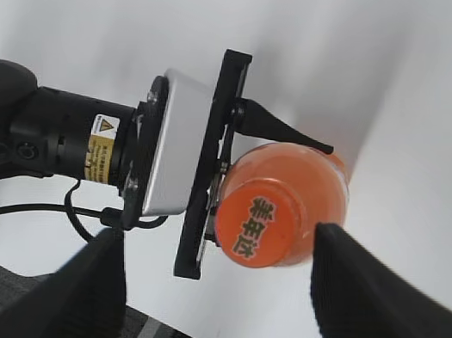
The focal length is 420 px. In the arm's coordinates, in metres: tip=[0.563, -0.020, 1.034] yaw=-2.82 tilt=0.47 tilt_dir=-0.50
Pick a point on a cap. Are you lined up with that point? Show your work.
Cap: pixel (258, 223)
Where the gripper would land: (243, 237)
Offset right in the picture ~ 0.005 m
Offset up in the picture ~ 0.006 m
Picture right, in the arm's axes = (cos(yaw), sin(yaw)) = (cos(-2.82), sin(-2.82)) = (-0.949, -0.316)
Picture up, in the arm's axes = (-sin(yaw), cos(yaw)) = (0.316, -0.949)
Move = offset right * picture right + offset up * picture up = 0.005 * (-0.949, -0.316) + 0.006 * (0.316, -0.949) = (-0.003, -0.007) m
Goal = tip + move = (0.563, -0.020) + (-0.003, -0.007) = (0.560, -0.027) m
Distance to move = sqrt((-0.003)**2 + (-0.007)**2) = 0.008 m
Lined up (within 0.02 m)? 0.008 < 0.02, so yes
